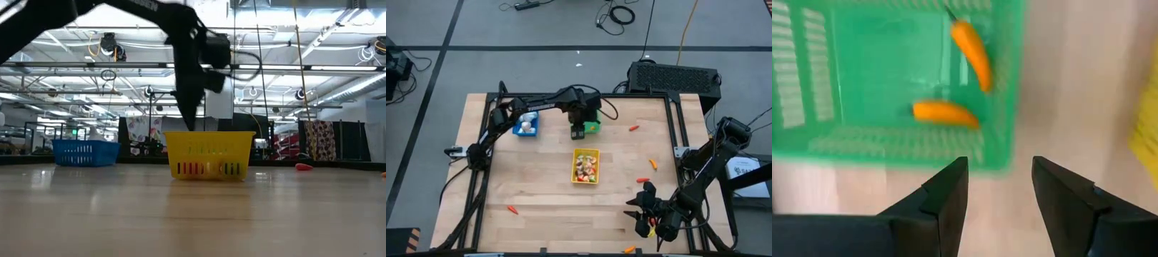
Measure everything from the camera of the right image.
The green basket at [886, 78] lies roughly 126mm from the fingertips.
